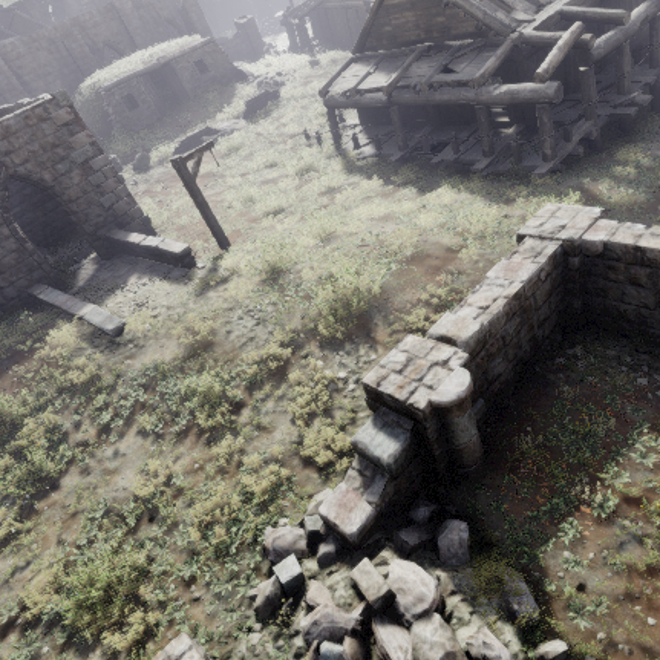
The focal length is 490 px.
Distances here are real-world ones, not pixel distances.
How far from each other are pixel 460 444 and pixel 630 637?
3156mm

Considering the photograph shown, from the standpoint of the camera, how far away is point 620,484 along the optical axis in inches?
285

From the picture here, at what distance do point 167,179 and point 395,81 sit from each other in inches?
505

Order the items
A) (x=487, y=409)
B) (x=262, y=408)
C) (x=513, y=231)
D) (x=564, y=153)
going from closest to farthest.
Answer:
(x=487, y=409) < (x=262, y=408) < (x=513, y=231) < (x=564, y=153)

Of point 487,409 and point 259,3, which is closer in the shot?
point 487,409

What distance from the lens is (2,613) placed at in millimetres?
8641

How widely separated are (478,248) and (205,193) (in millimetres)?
14648

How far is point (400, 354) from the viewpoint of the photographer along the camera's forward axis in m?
8.16

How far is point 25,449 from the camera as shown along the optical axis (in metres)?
10.8

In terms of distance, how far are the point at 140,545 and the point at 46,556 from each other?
1856 millimetres

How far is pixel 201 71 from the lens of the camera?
35.3 metres

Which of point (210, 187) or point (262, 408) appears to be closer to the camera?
point (262, 408)

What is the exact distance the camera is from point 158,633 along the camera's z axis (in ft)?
24.9

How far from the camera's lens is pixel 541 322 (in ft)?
30.8

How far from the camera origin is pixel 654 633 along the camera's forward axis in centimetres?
581

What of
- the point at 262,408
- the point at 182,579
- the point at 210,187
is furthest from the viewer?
the point at 210,187

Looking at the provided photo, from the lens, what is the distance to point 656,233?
8290 mm

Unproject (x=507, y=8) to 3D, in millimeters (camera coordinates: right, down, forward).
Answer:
(6453, -11640, 16847)

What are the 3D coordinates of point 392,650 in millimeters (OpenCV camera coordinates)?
(787, 3857, 6005)

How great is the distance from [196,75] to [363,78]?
16.4 m

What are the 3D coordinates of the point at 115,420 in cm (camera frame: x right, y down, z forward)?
(-466, 196, 1133)

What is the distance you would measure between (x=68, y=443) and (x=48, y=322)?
16.2 feet

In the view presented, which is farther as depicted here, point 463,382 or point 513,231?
point 513,231
